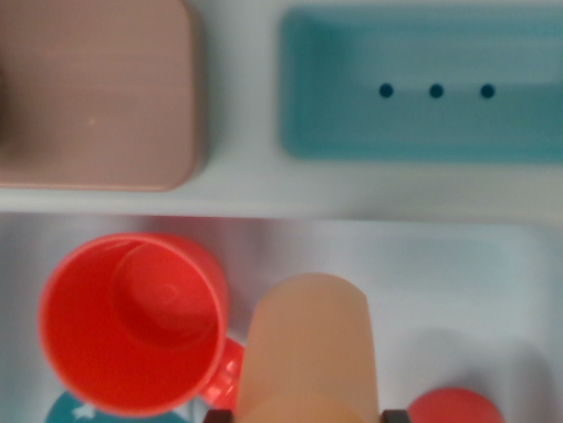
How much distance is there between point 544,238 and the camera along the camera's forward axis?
21.9cm

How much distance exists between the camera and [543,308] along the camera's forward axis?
9.16 inches

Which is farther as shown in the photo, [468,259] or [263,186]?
[468,259]

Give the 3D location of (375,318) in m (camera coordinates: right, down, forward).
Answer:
(0.035, 0.039, 0.247)

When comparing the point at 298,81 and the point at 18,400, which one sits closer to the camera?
the point at 298,81

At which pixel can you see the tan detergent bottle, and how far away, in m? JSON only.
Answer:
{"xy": [311, 358], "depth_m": 0.138}

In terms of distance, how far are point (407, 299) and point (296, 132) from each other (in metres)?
0.083

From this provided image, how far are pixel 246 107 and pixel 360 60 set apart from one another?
54mm

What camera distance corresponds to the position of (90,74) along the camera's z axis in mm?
166

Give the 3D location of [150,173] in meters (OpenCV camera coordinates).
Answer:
(-0.032, -0.010, 0.170)

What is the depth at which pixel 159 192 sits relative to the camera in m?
0.182

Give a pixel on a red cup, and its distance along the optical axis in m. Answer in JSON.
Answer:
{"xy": [134, 325], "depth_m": 0.250}

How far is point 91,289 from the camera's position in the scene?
0.761ft

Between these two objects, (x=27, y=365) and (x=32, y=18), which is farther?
(x=27, y=365)

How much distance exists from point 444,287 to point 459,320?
1.4 centimetres

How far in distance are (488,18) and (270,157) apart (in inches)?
2.84

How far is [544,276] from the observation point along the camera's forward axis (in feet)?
0.755

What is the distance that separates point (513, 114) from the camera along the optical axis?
0.215 meters

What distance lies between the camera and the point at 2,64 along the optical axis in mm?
167
